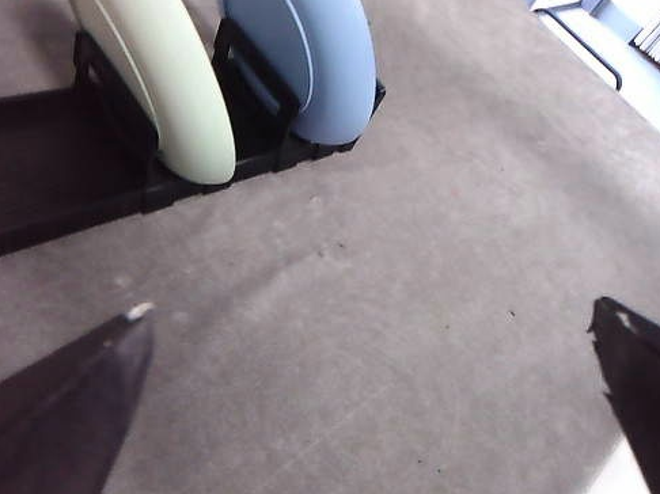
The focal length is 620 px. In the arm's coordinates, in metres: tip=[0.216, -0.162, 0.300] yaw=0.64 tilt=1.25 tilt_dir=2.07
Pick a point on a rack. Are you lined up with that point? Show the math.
Rack: at (25, 173)
Where the gripper would land if it went straight down: below the image
Error right in the image ≈ -0.157 m
Error up in the image ≈ 0.245 m
Image right, in the arm's axes = (cos(yaw), sin(yaw)) = (cos(0.64), sin(0.64)) = (0.802, 0.597)
Image up, in the arm's axes = (-sin(yaw), cos(yaw)) = (-0.597, 0.802)
Move = error right × image right + error up × image up = -0.157 × (0.802, 0.597) + 0.245 × (-0.597, 0.802) = (-0.272, 0.103) m
New position = tip + move = (0.216, -0.162) + (-0.272, 0.103) = (-0.056, -0.059) m
Distance to move = √((-0.272)² + 0.103²) = 0.291 m
Lined up (within 0.02 m)? 0.291 ≥ 0.02, so no
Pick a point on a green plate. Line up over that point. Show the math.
Green plate: at (148, 35)
Where the gripper would land if it went straight down: below the image
Error right in the image ≈ -0.090 m
Error up in the image ≈ 0.219 m
Image right, in the arm's axes = (cos(yaw), sin(yaw)) = (cos(0.64), sin(0.64)) = (0.802, 0.597)
Image up, in the arm's axes = (-sin(yaw), cos(yaw)) = (-0.597, 0.802)
Move = error right × image right + error up × image up = -0.090 × (0.802, 0.597) + 0.219 × (-0.597, 0.802) = (-0.203, 0.122) m
New position = tip + move = (0.216, -0.162) + (-0.203, 0.122) = (0.013, -0.040) m
Distance to move = √((-0.203)² + 0.122²) = 0.237 m
Lined up to begin with (within 0.02 m)? 0.237 ≥ 0.02, so no
